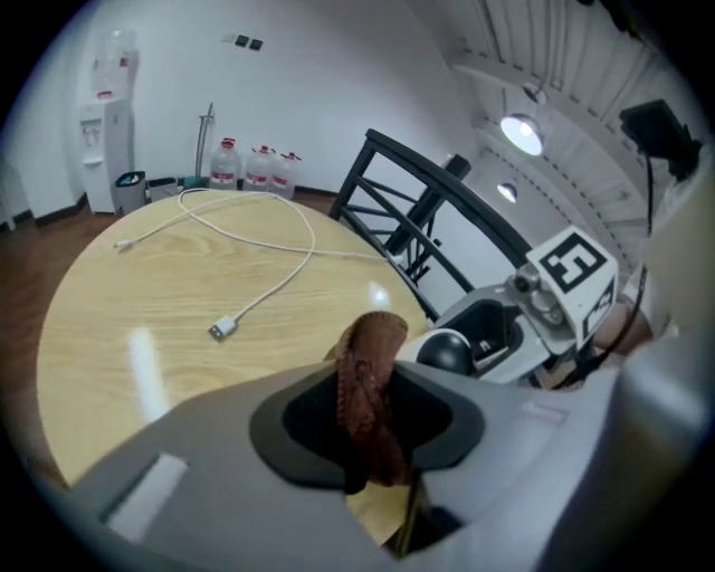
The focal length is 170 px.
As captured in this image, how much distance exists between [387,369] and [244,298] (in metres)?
0.17

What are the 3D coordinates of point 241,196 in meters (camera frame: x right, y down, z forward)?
(-0.231, -0.169, 0.280)

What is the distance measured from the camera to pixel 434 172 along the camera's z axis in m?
0.47

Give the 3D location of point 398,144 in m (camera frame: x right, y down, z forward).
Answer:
(0.151, -0.500, 0.513)

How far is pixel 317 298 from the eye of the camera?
0.734 feet

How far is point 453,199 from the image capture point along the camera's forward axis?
1.495ft

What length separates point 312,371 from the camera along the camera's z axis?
0.09 metres

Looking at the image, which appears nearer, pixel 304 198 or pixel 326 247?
pixel 326 247

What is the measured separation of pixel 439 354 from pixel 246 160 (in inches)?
75.15

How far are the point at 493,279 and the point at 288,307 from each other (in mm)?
4122

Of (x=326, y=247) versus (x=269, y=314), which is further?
(x=326, y=247)

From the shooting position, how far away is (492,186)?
2853 millimetres

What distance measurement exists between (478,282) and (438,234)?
140.4cm

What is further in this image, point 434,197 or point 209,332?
point 434,197

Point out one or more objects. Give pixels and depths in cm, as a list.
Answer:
- crumpled brown cloth [371,381]: 8.5 cm

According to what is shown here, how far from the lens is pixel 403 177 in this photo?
2327 millimetres

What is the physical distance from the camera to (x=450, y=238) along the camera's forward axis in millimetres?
3431

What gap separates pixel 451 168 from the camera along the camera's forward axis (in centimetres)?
104.1
